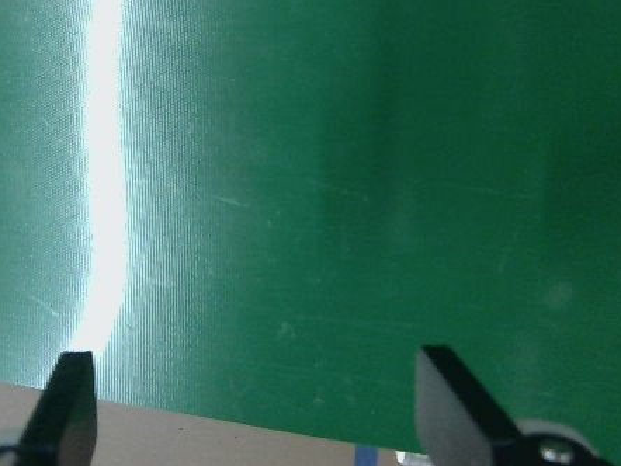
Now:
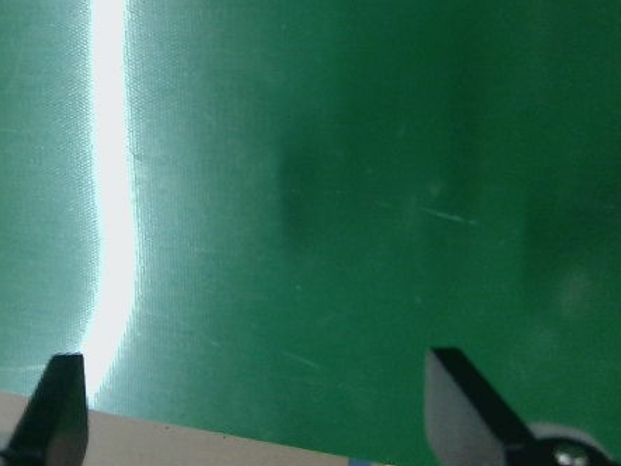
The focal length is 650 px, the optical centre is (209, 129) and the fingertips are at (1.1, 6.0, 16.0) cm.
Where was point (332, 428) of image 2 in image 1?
[331, 416]
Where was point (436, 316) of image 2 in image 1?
[430, 311]
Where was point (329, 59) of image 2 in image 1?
[343, 77]
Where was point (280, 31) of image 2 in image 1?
[297, 52]
